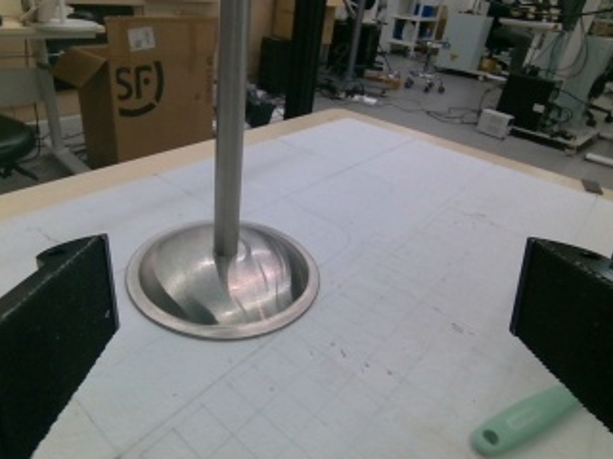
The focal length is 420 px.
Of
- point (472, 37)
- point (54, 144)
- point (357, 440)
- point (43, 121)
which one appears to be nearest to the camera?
point (357, 440)

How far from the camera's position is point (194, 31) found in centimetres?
164.0

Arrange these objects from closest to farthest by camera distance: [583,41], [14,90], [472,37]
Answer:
[14,90]
[583,41]
[472,37]

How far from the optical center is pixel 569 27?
3.477 meters

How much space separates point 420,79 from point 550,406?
14.508 ft

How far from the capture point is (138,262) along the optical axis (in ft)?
1.033

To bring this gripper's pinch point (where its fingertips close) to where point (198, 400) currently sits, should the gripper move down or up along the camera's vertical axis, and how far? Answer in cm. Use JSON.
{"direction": "down", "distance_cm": 8.8}

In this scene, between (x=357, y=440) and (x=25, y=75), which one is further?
(x=25, y=75)

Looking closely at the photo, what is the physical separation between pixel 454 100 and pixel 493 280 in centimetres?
391.8

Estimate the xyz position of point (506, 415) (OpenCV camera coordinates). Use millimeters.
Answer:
(115, 108, 248)

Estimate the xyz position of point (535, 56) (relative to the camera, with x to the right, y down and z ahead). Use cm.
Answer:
(190.9, -145.6, 363.7)

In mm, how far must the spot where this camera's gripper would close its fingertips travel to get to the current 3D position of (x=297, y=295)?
201

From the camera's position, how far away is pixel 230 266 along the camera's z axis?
1.049 ft

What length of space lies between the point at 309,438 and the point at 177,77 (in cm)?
169.8

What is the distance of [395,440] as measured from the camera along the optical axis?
225mm

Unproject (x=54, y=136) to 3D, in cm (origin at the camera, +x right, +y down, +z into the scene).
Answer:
(-109.4, -40.4, 171.2)

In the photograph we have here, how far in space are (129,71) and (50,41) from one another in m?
0.397

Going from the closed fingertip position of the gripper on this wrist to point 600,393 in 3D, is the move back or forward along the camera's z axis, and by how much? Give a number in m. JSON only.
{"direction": "back", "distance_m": 0.039}

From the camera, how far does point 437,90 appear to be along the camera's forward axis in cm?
408.6

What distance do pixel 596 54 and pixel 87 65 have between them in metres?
3.703

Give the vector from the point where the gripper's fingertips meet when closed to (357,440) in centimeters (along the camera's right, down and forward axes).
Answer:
(2.6, 10.4, 10.7)

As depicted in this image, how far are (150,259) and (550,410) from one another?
0.940ft

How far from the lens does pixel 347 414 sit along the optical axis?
0.768 ft

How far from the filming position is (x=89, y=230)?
352 millimetres

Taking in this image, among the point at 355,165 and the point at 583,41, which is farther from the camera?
the point at 583,41

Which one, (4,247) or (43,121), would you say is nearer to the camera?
(4,247)

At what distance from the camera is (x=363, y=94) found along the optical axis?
3.699 meters
